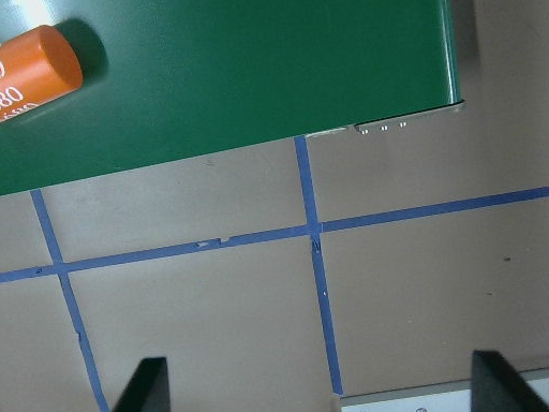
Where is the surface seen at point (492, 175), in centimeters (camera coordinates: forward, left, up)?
(44.5, -19.6, 2.7)

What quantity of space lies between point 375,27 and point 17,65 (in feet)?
0.793

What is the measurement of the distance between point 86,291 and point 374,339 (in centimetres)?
28.9

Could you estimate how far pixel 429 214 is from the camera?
0.458 meters

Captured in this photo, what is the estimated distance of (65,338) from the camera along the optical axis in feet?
1.680

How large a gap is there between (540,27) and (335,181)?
0.697 feet

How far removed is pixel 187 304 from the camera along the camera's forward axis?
495mm

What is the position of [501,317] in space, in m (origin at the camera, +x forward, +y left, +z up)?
(0.492, -0.223, -0.109)

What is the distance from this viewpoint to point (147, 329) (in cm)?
50.6

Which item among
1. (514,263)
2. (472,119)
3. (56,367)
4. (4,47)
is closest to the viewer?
(4,47)

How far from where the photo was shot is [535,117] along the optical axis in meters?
0.427

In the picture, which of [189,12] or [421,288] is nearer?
[189,12]

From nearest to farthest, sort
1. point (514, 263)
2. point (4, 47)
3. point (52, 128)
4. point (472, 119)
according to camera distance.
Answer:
point (4, 47)
point (52, 128)
point (472, 119)
point (514, 263)

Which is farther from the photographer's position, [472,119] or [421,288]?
[421,288]

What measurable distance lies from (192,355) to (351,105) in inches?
12.13

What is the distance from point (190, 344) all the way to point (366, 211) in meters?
0.222

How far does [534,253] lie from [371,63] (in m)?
0.259

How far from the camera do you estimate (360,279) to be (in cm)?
48.2

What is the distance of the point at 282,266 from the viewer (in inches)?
18.88

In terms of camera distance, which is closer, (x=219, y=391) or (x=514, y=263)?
(x=514, y=263)

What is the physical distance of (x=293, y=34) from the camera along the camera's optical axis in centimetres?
34.3

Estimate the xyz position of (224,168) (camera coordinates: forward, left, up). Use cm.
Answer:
(44.9, 4.5, 3.3)

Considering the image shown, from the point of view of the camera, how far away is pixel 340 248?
1.548ft
